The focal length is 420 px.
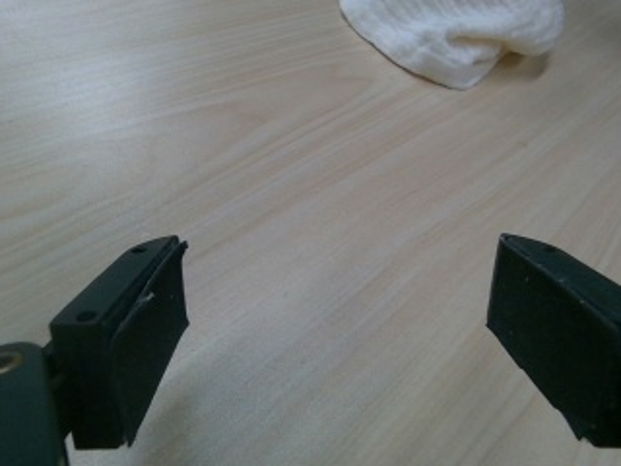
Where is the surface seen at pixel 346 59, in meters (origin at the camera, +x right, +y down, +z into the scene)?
(0.022, -0.107, 0.258)

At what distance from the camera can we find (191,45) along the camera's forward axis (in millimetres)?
231

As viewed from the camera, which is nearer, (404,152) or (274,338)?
(274,338)

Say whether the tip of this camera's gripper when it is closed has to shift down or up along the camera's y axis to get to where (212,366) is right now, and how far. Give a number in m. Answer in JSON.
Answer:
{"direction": "down", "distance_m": 0.034}

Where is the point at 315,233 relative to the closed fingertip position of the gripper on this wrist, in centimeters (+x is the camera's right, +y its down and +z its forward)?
(-0.5, -0.6, 5.6)

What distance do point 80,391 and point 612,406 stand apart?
0.273 feet

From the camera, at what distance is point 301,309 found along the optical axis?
147mm

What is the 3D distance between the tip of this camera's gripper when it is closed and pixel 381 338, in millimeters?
49

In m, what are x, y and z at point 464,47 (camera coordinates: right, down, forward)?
(0.097, -0.117, 0.266)

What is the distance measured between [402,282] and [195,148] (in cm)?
10.5

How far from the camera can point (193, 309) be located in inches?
5.42

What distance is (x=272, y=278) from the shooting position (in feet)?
0.498

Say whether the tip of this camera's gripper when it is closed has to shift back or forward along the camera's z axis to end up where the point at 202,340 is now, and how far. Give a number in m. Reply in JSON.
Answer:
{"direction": "forward", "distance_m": 0.019}

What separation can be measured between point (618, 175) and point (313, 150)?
0.178 meters

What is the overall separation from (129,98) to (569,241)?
0.216 metres

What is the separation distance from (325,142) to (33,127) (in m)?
0.127

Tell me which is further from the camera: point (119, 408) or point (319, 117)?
point (319, 117)

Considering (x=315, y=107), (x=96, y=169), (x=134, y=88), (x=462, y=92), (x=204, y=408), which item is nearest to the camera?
(x=204, y=408)

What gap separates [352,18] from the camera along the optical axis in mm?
288

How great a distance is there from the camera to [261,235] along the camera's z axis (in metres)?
0.162

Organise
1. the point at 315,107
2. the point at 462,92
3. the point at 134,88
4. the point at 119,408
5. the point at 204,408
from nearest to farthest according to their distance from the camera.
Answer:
1. the point at 119,408
2. the point at 204,408
3. the point at 134,88
4. the point at 315,107
5. the point at 462,92

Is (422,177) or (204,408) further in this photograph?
(422,177)

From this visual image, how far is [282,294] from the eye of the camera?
14.9cm

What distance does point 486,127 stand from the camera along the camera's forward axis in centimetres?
24.5

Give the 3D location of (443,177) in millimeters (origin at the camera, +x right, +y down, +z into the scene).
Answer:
(65, -27, 208)

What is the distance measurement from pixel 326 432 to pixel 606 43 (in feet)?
1.384

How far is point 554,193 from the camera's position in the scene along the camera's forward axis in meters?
0.219
